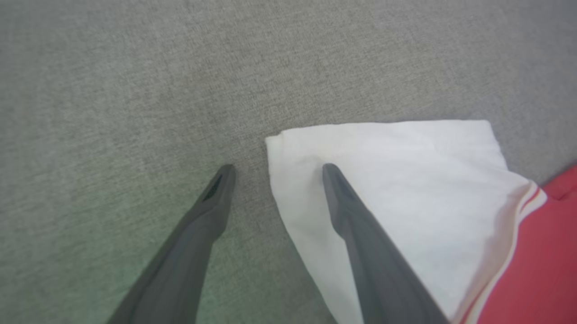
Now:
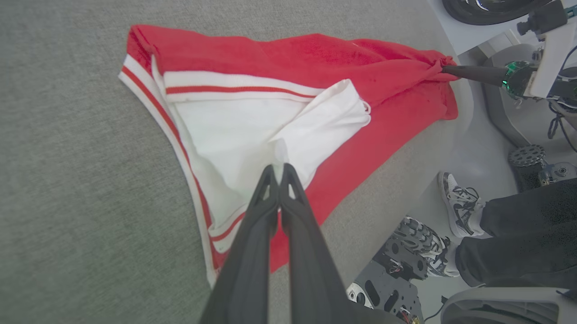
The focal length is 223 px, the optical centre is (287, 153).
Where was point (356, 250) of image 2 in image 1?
out of view
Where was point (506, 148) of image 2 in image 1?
out of view
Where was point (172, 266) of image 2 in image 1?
out of view
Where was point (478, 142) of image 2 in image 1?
out of view
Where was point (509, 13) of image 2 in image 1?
out of view
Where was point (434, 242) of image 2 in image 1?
out of view
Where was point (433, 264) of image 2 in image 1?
out of view
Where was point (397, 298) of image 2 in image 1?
out of view
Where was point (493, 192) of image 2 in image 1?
out of view
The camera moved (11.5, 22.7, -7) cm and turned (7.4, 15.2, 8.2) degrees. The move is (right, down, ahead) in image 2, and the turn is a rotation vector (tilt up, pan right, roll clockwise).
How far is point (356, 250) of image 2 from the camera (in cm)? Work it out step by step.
Same point in image 1: out of view, so can't triangulate
Estimated depth ≈ 22.3 cm
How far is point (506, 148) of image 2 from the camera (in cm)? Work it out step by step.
Same point in image 1: out of view, so can't triangulate
Estimated depth ≈ 172.7 cm
